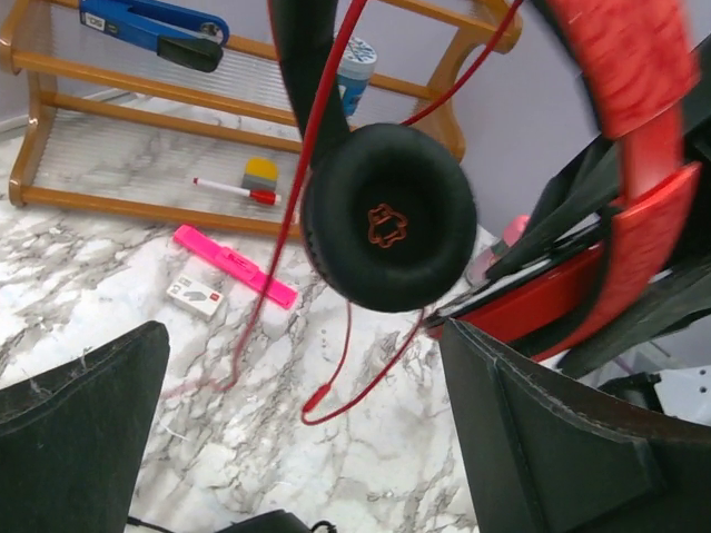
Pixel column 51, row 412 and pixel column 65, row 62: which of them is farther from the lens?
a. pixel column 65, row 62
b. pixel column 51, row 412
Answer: a. pixel column 65, row 62
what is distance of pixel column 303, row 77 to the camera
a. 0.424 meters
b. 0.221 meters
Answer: b. 0.221 meters
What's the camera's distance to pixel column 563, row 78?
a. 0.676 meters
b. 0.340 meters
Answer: a. 0.676 meters
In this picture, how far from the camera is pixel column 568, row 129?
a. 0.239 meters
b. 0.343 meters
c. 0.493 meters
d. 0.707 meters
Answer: d. 0.707 meters
